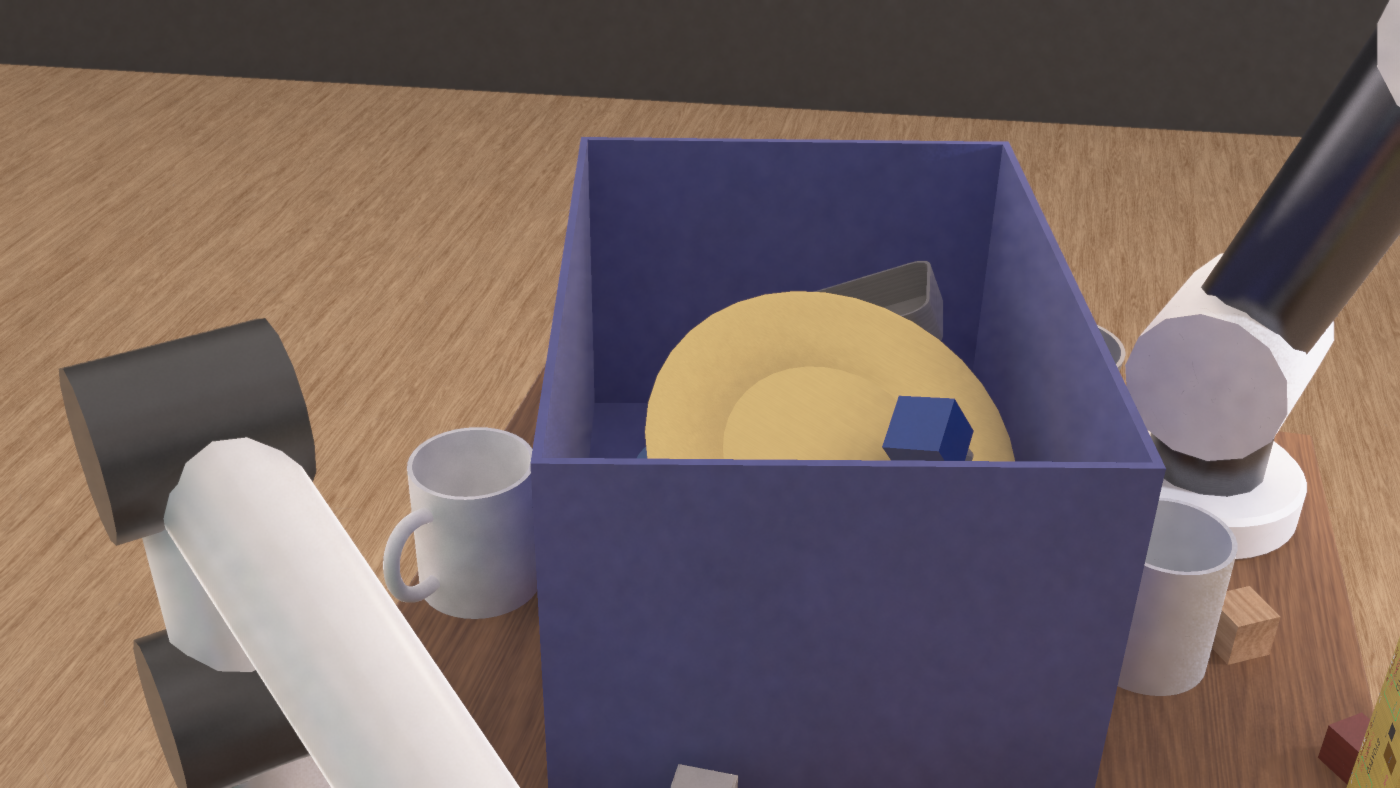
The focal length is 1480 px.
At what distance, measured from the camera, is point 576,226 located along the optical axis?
3.027ft

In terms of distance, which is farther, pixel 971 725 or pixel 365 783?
pixel 971 725

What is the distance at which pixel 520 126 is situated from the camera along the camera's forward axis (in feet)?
10.563

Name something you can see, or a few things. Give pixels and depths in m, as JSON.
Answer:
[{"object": "block", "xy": [927, 430], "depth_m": 0.839}]

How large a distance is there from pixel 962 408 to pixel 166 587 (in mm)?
501

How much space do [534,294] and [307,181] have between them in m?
0.680

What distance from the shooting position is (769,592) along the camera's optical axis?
73.6 cm

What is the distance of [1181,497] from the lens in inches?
39.15

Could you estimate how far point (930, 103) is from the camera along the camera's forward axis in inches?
129.59

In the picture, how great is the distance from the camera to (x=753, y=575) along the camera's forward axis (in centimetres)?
73.0

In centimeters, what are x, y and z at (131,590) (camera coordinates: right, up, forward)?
(-72.4, -25.0, 187.9)

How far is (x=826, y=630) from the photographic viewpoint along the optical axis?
74.9 centimetres

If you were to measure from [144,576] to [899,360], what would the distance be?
1.316 meters

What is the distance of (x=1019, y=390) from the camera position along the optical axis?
3.204ft

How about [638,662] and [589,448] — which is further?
[589,448]

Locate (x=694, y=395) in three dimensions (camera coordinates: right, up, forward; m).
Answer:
(-0.003, -0.001, 0.880)

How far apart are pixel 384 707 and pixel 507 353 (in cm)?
188.9

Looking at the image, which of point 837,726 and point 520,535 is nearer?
point 837,726
